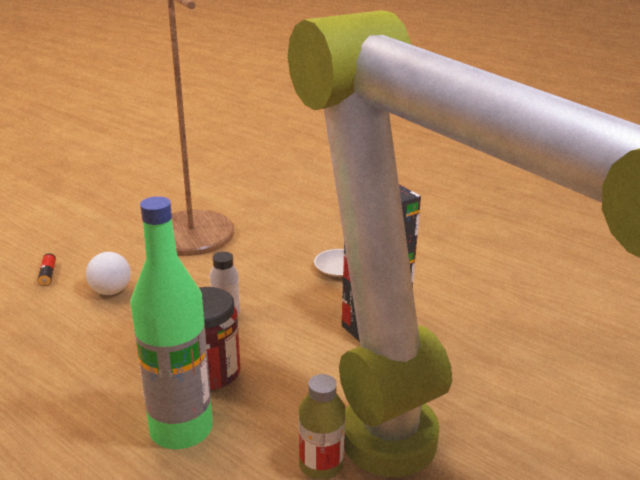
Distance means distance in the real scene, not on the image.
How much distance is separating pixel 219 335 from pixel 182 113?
17.68 inches

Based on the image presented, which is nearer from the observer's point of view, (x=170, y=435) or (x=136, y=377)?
(x=170, y=435)

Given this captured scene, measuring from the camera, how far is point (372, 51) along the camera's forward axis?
0.64m

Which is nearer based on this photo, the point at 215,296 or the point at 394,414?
the point at 394,414

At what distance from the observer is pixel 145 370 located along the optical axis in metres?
0.76

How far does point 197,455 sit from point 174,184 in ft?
2.50

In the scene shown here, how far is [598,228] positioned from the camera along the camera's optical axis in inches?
51.17

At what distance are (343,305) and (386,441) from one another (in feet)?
0.86

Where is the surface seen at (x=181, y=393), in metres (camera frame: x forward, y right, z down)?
(0.769, -0.154, 0.170)

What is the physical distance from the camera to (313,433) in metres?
0.74

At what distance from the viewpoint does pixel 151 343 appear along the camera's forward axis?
735mm

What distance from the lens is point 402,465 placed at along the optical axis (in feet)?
2.50

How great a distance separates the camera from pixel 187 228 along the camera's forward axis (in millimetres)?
1251

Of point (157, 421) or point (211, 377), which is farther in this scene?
point (211, 377)

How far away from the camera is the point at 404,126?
5.821 feet

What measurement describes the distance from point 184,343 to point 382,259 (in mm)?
230

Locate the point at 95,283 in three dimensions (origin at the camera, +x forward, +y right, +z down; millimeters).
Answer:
(1050, -341, 66)

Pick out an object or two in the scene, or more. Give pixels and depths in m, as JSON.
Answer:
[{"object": "ball", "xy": [108, 273], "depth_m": 1.047}]
